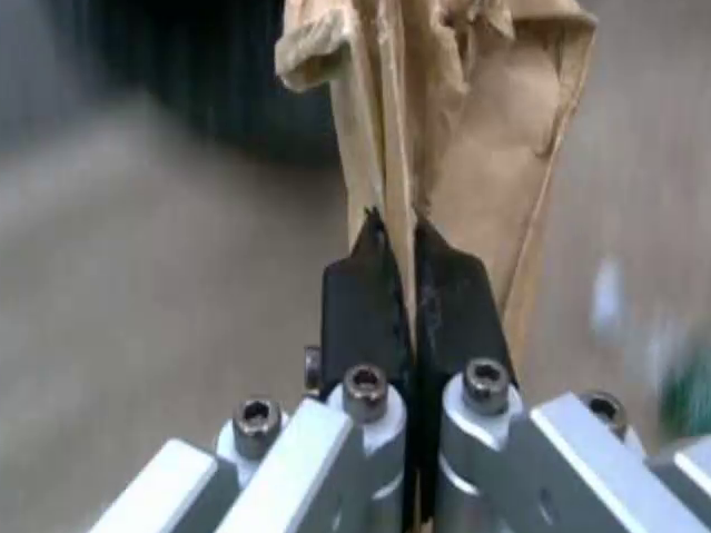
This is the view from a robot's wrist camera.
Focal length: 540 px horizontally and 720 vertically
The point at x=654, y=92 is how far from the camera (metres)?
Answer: Maybe 0.748 m.
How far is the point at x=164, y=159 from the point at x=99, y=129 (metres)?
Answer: Approximately 0.113 m.
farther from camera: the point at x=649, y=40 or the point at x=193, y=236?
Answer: The point at x=649, y=40 lies farther out.
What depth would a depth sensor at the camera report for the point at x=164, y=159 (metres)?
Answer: It's about 0.729 m away.
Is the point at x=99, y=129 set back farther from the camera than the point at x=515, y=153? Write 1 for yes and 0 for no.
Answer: 1
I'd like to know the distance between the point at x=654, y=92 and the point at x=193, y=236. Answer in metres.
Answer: The distance is about 0.631 m.
